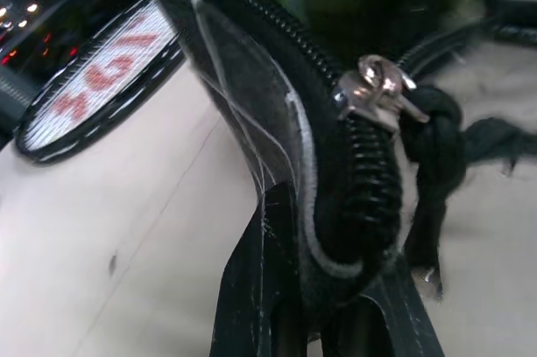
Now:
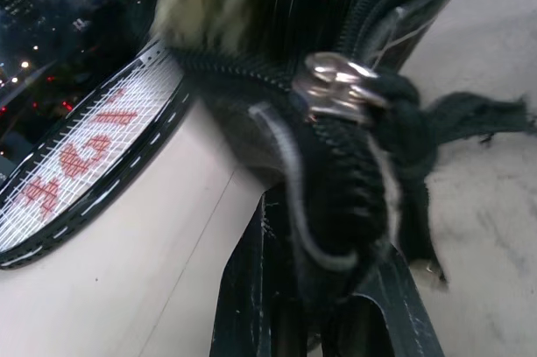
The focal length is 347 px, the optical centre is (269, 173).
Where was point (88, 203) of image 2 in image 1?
[115, 108]
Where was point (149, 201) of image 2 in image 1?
[168, 106]
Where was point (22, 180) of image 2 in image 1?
[50, 98]
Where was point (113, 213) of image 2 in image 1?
[136, 118]
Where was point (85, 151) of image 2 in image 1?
[110, 70]
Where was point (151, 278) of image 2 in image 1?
[170, 159]
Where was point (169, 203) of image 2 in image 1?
[186, 106]
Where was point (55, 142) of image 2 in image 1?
[79, 65]
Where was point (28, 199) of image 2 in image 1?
[58, 111]
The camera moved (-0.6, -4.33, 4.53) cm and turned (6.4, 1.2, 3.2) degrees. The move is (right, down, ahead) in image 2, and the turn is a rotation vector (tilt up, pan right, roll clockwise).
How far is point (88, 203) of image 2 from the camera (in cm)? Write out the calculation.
Match in image 1: (115, 108)
Lens distortion: small
Corrected for the turn = (115, 108) rotated by (-6.4, -1.2, -3.2) degrees = (106, 156)
Shift in y = 156 − 203 = -47 px
Pixels from centre = 156 − 173 = -17 px
Depth = (focal length × move down − pixels from centre × move ahead) ÷ shift = (347 × (-4.33) − (-17) × 4.53) ÷ (-47) = (-1502.51 − (-77.01)) ÷ (-47) = -1425.5 ÷ (-47) = 30.3 cm
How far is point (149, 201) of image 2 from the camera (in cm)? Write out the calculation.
Match in image 1: (168, 106)
Lens distortion: small
Corrected for the turn = (168, 106) rotated by (-6.4, -1.2, -3.2) degrees = (159, 151)
Shift in y = 151 − 201 = -50 px
Pixels from centre = 151 − 173 = -22 px
Depth = (focal length × move down − pixels from centre × move ahead) ÷ shift = (347 × (-4.33) − (-22) × 4.53) ÷ (-50) = (-1502.51 − (-99.66)) ÷ (-50) = -1402.85 ÷ (-50) = 28.1 cm
